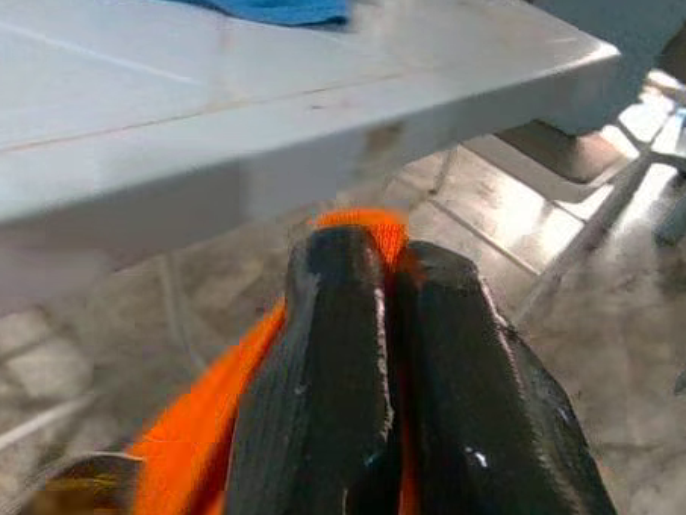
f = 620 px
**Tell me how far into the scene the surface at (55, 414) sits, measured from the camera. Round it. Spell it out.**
Thirty-one inches

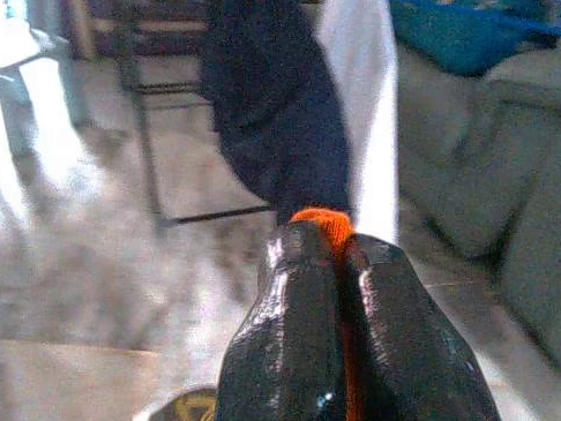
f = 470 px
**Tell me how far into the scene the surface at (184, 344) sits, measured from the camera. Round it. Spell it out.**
Thirty-eight inches

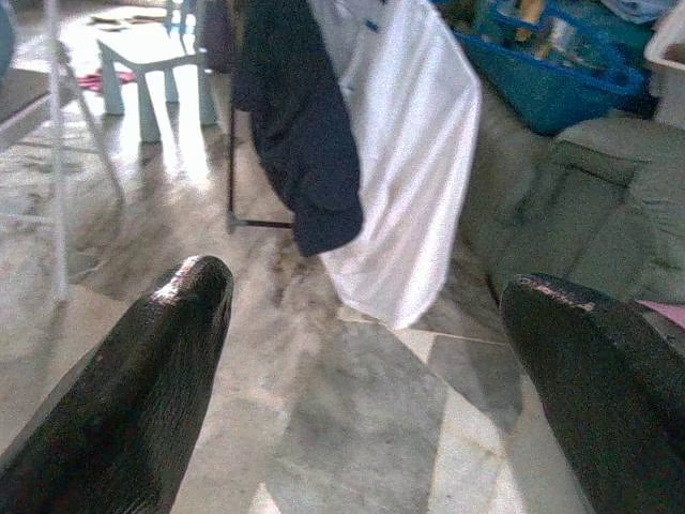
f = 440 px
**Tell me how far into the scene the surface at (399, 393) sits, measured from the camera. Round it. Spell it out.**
Thirty-seven inches

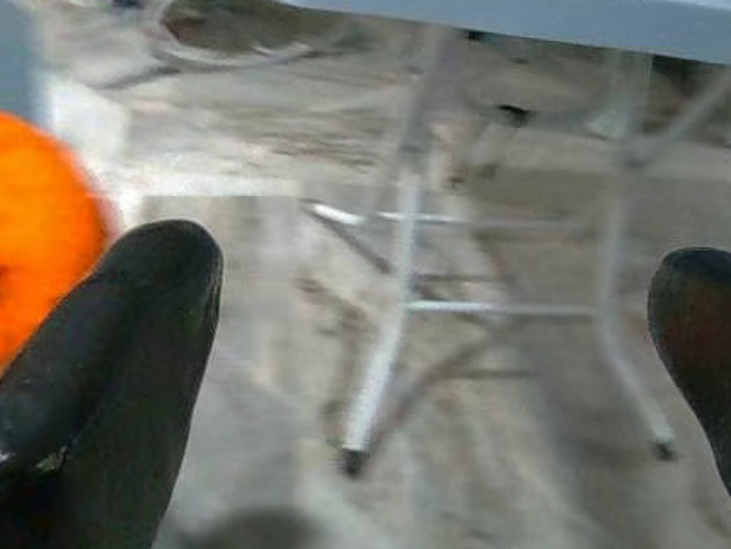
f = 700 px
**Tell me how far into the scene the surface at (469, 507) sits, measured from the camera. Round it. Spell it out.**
Thirty-seven inches

